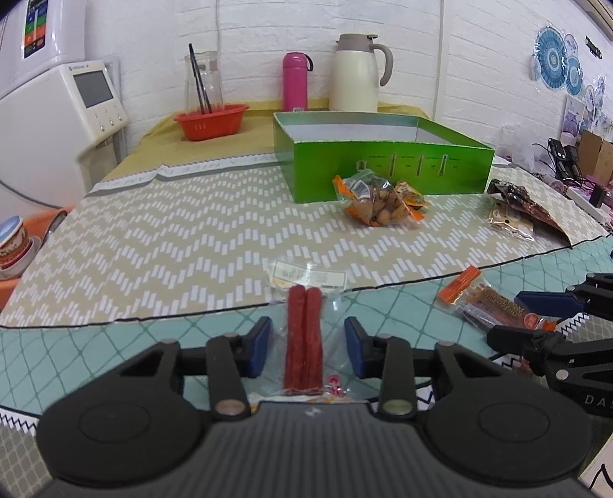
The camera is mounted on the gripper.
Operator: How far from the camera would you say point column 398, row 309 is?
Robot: 7.4 inches
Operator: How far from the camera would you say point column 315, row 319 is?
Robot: 6.5 inches
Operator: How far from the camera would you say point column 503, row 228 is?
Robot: 10.7 inches
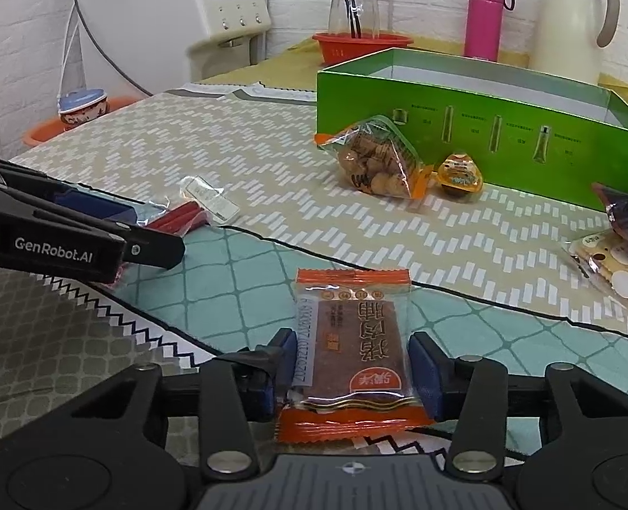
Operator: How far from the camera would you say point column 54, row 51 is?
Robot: 33.7 inches
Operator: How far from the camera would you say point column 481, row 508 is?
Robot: 1.8 inches
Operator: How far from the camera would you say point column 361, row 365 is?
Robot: 5.3 inches
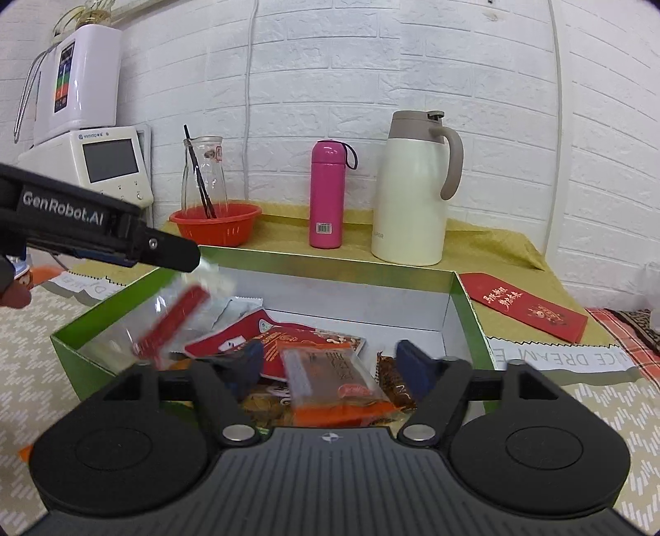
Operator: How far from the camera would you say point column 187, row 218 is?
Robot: 22.1 inches
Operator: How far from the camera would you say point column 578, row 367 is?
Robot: 9.0 inches
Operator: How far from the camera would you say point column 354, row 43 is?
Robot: 19.5 inches
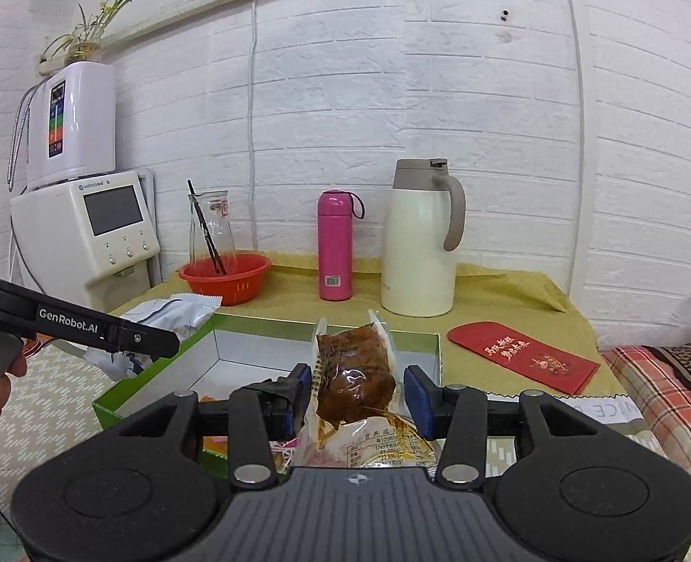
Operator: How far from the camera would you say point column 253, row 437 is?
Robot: 2.7 inches
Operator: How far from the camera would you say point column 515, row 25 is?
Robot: 19.3 inches
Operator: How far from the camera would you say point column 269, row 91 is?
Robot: 25.6 inches
